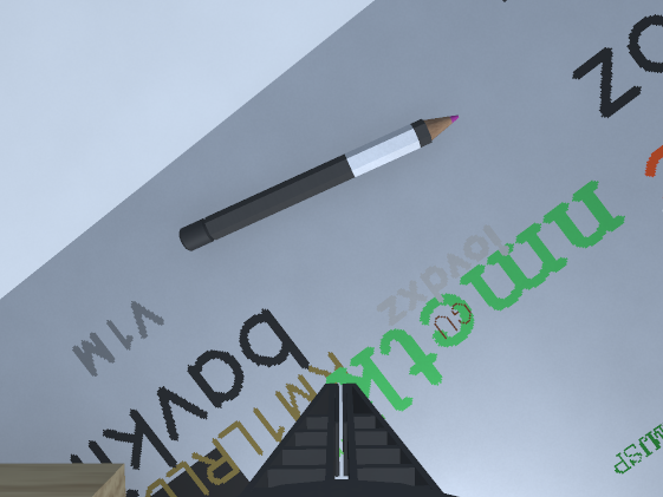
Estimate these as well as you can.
| sensor-to-spot at pixel x=154, y=190 distance | 23 centimetres |
| distance camera to the pencil at x=313, y=182 | 21 centimetres |
| direct distance the pencil at x=313, y=182–the spot at pixel x=623, y=209 | 11 centimetres |
| lens-to-spot at pixel x=322, y=128 distance | 22 centimetres |
| the spot at pixel x=283, y=293 distance to camera | 23 centimetres |
| the spot at pixel x=283, y=293 ↔ the spot at pixel x=512, y=449 distance | 10 centimetres |
| the spot at pixel x=388, y=194 depth value | 22 centimetres |
| the spot at pixel x=623, y=209 depth (from camera) | 22 centimetres |
